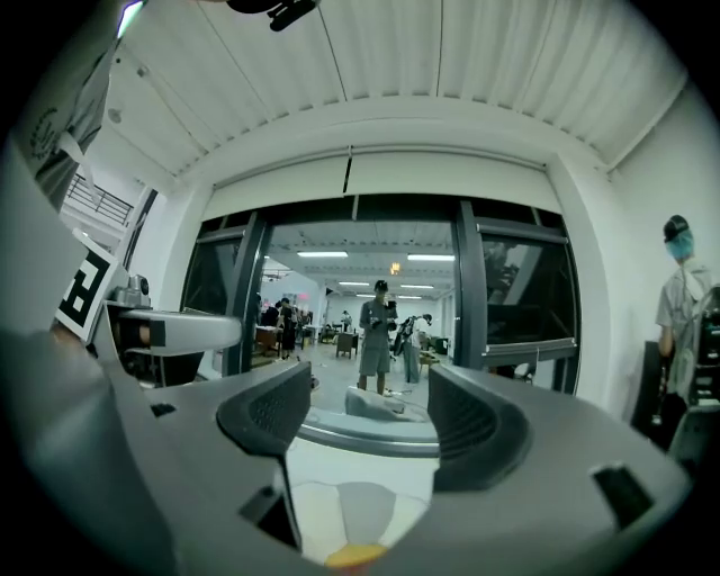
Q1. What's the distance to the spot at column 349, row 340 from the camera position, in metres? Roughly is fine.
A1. 4.78 m.

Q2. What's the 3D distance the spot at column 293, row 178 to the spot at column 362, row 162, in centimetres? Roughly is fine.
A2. 57 cm.

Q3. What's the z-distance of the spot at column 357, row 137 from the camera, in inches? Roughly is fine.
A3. 40 in.

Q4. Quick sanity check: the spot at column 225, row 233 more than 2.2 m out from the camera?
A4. Nope.

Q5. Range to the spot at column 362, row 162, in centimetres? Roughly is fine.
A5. 108 cm.

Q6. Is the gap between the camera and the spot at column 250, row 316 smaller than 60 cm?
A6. Nope.

